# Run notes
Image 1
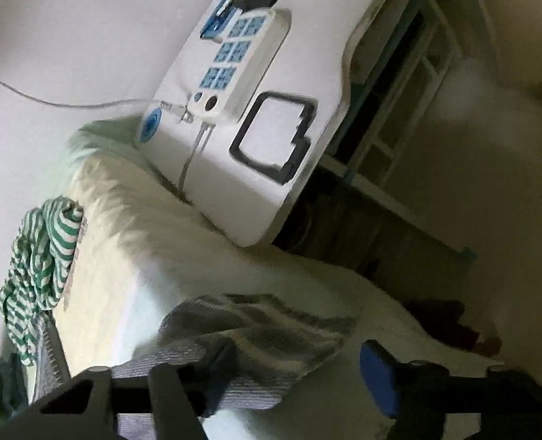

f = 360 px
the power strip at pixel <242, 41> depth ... 17.5 in.
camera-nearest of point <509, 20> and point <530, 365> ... Point <530, 365>.
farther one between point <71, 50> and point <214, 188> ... Point <71, 50>.
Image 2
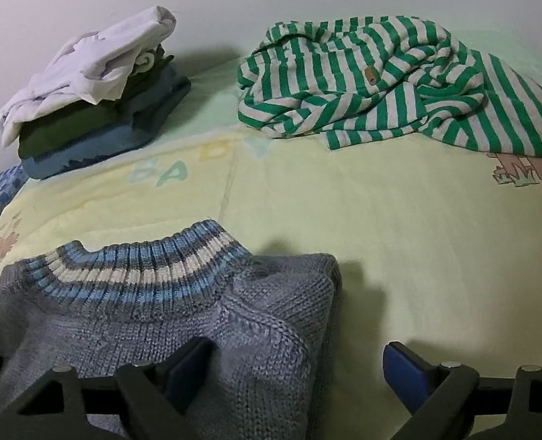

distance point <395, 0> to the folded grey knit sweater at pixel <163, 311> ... 20.2 in.
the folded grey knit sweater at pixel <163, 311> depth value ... 5.9 in.
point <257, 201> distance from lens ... 10.8 in.
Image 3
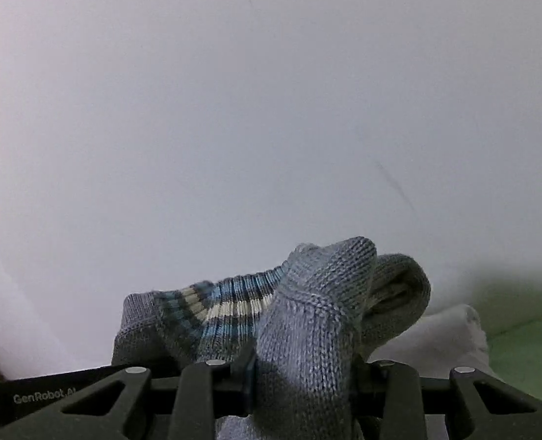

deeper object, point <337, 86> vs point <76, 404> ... Point <337, 86>.
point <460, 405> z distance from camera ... 2.6 in.
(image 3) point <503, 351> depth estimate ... 12.4 in.
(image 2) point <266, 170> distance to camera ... 11.9 in.
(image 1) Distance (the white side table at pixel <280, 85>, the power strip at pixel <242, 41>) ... 3.9 in.
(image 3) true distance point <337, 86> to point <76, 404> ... 11.2 in.
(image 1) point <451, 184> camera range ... 33.9 in.
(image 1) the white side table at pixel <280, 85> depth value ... 16.2 in.
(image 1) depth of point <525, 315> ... 25.2 in.
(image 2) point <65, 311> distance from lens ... 6.5 in.
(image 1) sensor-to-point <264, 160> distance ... 15.5 in.
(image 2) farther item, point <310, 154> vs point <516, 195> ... Point <310, 154>.
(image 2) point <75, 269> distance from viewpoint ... 7.1 in.
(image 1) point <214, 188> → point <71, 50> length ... 17.5 in.
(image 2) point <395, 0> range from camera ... 17.3 in.
